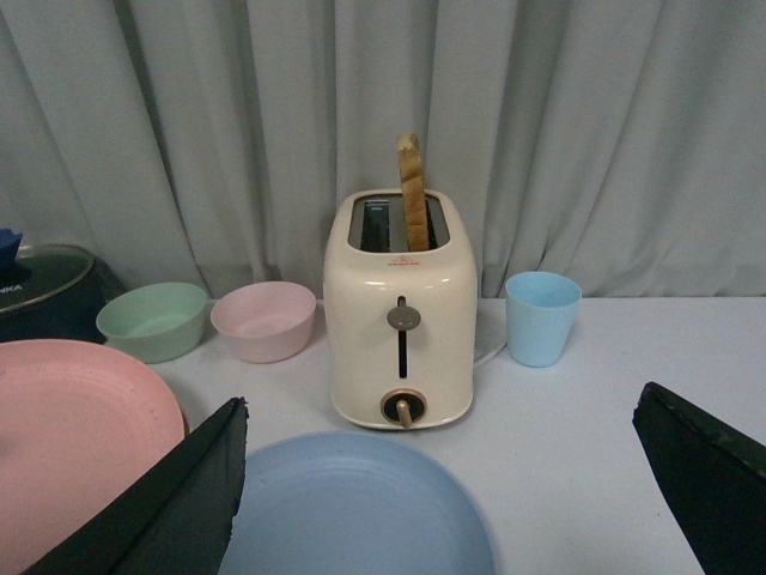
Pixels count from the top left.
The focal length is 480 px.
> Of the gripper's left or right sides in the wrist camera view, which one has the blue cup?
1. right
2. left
1
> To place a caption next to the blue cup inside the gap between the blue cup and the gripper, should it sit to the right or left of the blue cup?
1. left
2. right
1
